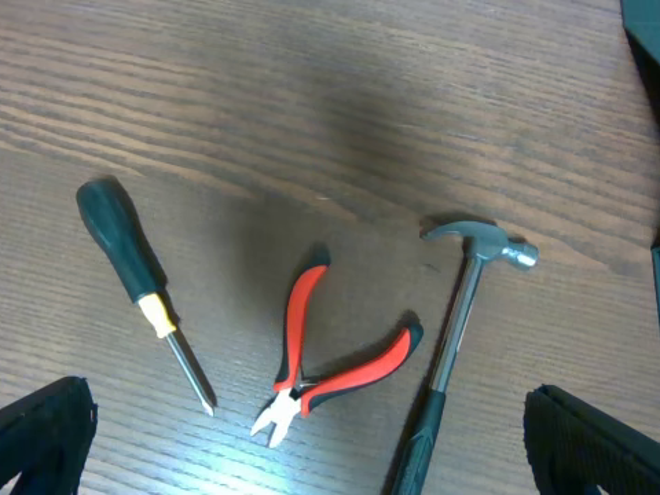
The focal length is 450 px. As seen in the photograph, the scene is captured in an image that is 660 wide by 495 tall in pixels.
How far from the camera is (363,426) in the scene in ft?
0.826

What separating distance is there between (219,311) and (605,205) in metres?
0.253

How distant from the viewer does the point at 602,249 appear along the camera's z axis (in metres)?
0.286

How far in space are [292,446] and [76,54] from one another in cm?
28.3

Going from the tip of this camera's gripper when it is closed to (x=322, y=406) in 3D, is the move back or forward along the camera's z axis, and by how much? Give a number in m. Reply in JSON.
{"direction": "forward", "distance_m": 0.157}

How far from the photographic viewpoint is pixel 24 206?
26.3 cm

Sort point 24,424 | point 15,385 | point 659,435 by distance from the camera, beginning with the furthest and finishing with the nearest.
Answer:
point 659,435
point 15,385
point 24,424

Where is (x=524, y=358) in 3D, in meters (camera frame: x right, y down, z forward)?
(0.115, 0.065, 0.267)

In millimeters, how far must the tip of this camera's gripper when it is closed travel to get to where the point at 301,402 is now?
156

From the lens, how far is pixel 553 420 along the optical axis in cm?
8.7

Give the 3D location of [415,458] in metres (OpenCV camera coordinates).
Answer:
(0.046, 0.114, 0.242)

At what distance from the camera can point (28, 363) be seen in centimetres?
24.4

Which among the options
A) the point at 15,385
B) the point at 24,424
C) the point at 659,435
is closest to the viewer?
the point at 24,424

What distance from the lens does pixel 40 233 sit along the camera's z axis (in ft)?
0.854

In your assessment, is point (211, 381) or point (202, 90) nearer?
point (211, 381)

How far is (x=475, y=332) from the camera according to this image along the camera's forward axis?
269 millimetres

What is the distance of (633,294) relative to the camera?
0.281 metres

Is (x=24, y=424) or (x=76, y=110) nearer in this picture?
(x=24, y=424)

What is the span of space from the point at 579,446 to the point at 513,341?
7.96 inches

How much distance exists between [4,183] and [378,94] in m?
0.243

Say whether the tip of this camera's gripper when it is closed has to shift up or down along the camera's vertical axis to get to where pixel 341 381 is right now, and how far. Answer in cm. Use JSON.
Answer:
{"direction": "down", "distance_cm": 4.0}

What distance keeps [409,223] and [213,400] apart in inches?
6.14

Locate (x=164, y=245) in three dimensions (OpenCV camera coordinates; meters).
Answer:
(-0.100, -0.001, 0.265)

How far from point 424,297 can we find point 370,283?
0.109 feet

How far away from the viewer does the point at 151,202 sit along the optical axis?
0.270m

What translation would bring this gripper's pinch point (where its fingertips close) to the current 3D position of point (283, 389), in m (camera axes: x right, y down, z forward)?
(-0.021, 0.044, 0.149)

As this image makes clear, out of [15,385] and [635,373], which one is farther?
[635,373]
